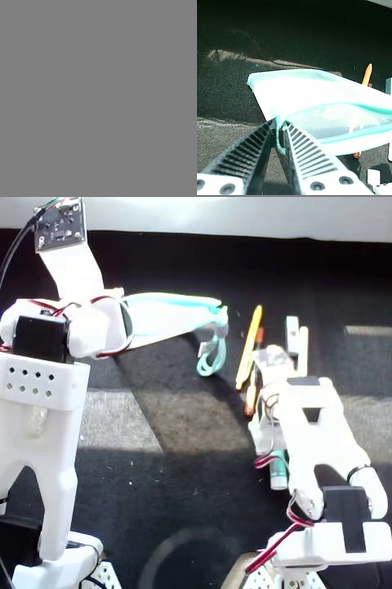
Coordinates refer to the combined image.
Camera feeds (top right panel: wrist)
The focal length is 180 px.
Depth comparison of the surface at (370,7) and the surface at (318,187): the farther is the surface at (370,7).
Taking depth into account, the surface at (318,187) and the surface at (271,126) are 69 mm apart.
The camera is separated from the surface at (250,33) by 278 mm.
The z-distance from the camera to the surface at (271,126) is 137 mm.
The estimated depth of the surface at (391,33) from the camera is 308 mm.
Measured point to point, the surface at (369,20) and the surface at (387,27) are 33 mm apart.
